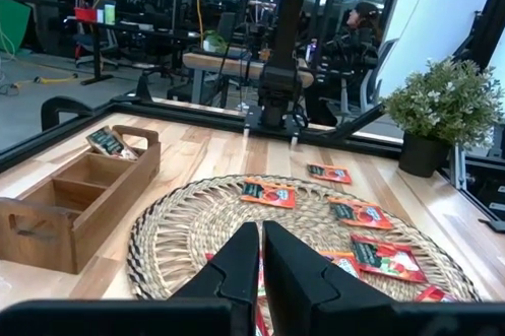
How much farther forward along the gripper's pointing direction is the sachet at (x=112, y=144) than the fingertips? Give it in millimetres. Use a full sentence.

Along where the gripper points, the separation between its tips and the sachet at (x=112, y=144) is 395 mm.

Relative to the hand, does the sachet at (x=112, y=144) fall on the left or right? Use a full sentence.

In the photo, the sachet at (x=112, y=144) is found to the left of the gripper.

